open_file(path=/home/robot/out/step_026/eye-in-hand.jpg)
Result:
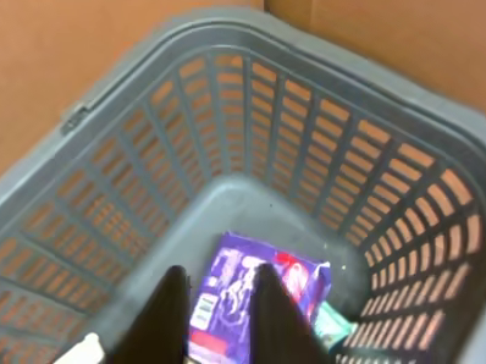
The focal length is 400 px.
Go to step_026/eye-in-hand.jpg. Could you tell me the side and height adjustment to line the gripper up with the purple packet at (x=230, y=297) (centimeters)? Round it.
right by 2 cm / down by 24 cm
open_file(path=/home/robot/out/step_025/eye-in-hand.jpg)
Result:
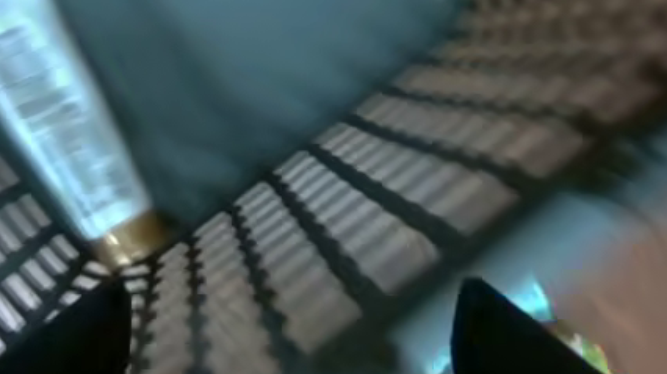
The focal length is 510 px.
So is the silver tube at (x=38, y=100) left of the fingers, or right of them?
left
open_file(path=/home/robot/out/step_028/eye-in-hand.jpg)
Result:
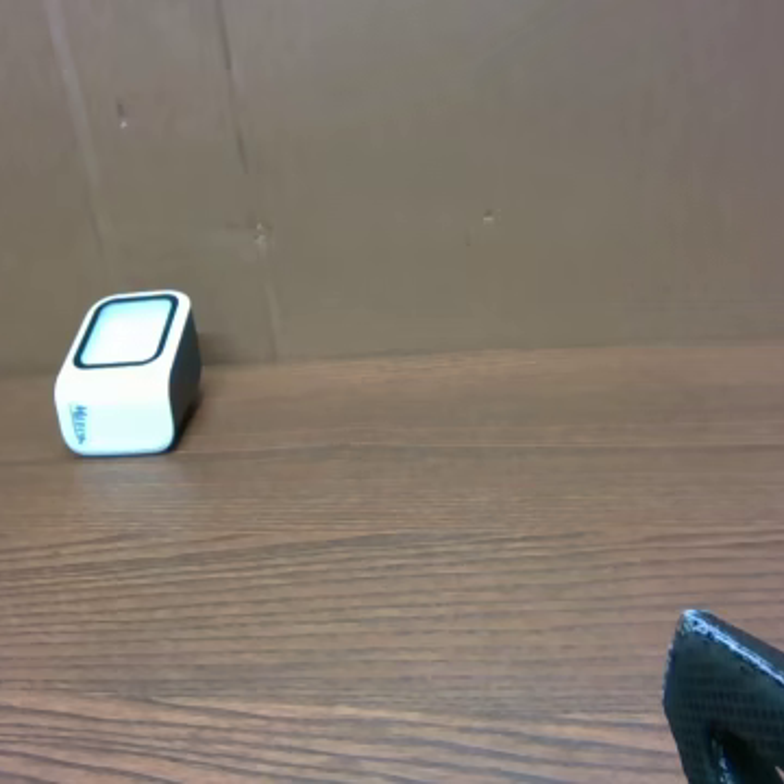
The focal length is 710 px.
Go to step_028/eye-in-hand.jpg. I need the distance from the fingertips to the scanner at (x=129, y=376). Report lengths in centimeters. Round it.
44 cm
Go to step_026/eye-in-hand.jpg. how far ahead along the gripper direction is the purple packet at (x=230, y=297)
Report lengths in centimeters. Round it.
22 cm
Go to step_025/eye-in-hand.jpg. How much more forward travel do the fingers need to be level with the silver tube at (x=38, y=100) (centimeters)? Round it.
23 cm
